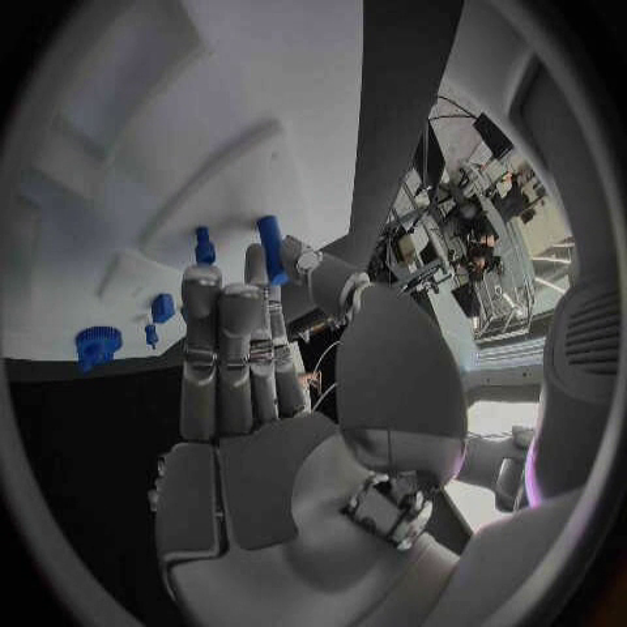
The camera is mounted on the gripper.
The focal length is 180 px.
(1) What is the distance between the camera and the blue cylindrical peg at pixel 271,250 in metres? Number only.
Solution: 0.116
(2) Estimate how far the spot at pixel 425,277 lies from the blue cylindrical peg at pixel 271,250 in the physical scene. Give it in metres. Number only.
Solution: 1.370
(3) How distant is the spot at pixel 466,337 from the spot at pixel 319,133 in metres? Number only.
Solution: 3.427
